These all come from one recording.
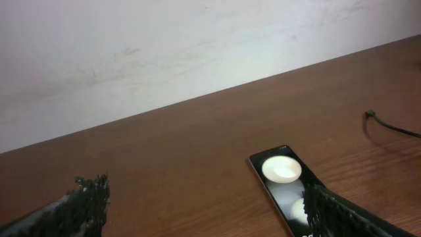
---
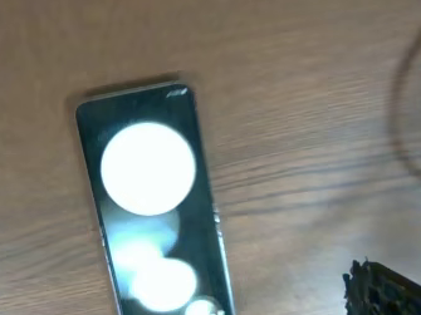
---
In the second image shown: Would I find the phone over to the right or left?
left

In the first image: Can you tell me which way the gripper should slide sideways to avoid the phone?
left

